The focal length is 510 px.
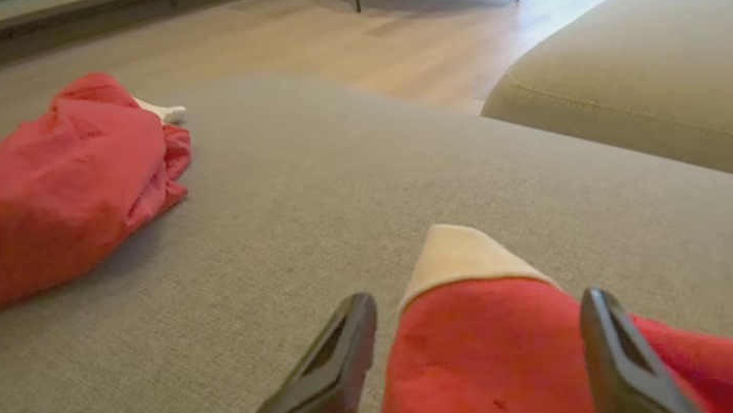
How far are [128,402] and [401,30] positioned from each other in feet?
6.334

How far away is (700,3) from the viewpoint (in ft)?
2.415

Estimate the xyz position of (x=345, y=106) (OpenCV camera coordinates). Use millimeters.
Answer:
(-16, -87, 471)

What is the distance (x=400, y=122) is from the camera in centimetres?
42.5

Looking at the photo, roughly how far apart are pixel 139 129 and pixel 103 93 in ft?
0.450

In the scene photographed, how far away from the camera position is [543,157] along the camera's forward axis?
0.351 meters

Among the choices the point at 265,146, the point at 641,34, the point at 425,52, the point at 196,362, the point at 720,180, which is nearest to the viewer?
the point at 196,362

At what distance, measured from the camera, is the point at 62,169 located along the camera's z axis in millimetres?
284

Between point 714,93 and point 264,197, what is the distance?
456 millimetres

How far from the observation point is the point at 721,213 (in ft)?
0.886

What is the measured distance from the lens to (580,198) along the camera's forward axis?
29.7cm

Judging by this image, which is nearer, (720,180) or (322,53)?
(720,180)

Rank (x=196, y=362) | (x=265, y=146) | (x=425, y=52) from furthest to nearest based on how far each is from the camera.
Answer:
(x=425, y=52)
(x=265, y=146)
(x=196, y=362)

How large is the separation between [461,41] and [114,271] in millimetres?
1718

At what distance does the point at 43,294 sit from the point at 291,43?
1758 mm

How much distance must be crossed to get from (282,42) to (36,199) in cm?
176.8

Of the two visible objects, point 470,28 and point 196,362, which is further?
point 470,28

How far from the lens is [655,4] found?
2.442 feet

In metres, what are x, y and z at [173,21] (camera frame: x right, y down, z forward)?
(-0.744, -0.722, 2.280)

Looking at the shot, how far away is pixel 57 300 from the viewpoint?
281 mm

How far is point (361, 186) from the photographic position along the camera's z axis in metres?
0.333

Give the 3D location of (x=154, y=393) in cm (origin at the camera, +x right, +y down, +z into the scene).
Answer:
(-8.6, 7.7, 22.2)

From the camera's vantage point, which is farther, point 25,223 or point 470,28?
point 470,28
